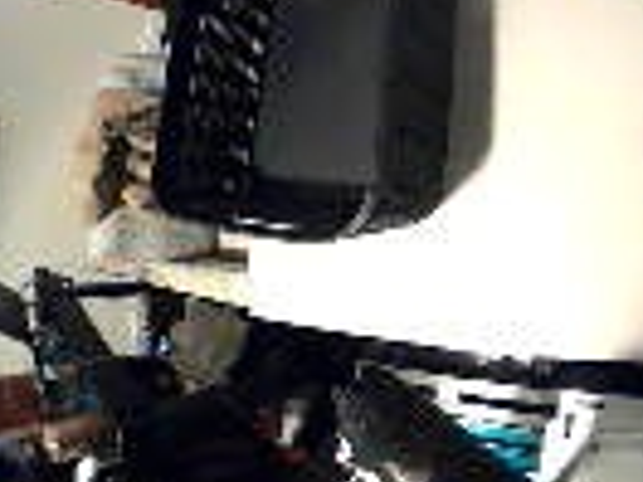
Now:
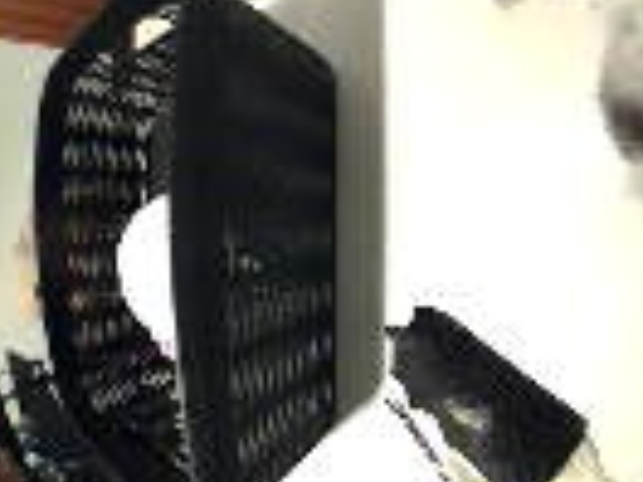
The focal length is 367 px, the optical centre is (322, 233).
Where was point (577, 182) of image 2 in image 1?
[622, 9]
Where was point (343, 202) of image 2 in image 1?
[460, 28]
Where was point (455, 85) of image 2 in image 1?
out of view
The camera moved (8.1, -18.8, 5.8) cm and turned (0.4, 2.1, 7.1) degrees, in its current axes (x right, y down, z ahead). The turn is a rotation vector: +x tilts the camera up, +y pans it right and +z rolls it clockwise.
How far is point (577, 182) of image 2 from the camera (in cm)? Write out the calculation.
Match in image 1: (622, 9)
Lens distortion: too large to triangulate
Depth ≈ 17.0 cm
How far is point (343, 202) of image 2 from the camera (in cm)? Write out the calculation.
Match in image 1: (460, 28)
Lens distortion: too large to triangulate
Depth ≈ 26.2 cm
